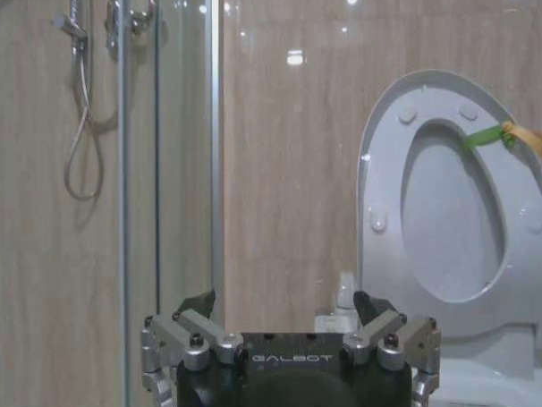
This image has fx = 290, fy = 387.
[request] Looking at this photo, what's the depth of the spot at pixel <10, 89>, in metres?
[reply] Around 1.07 metres
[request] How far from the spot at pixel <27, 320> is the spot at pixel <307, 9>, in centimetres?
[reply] Around 131 centimetres
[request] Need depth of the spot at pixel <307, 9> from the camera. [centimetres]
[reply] Around 98 centimetres
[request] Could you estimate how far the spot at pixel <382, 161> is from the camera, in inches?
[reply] Around 26 inches
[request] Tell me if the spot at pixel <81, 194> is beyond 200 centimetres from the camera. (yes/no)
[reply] No
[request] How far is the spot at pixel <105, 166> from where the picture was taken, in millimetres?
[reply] Around 1030 millimetres
